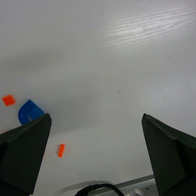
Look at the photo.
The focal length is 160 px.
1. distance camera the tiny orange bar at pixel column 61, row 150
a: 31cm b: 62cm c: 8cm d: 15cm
a: 31cm
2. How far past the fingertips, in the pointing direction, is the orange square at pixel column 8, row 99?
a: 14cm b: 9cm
b: 9cm
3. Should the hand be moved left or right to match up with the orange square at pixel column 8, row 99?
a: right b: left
b: left
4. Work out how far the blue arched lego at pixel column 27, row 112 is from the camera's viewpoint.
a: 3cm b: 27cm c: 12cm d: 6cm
b: 27cm
